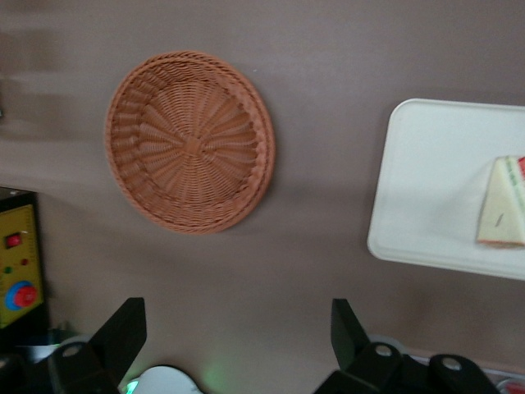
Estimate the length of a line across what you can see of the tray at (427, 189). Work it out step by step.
True span ~ 27.0 cm
Edges: (445, 268), (457, 102)
Span in pixels = sqrt((457 - 445)**2 + (268 - 102)**2) = 166 px
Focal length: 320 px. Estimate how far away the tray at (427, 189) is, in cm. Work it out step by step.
Depth = focal length * true span / span in pixels = 320 * 27.0 / 166 = 52.0 cm
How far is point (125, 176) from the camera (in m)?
0.560
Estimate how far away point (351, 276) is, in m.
0.577
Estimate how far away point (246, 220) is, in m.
0.587
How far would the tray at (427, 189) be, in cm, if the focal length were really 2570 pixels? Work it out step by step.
Depth = focal length * true span / span in pixels = 2570 * 27.0 / 166 = 418.0 cm
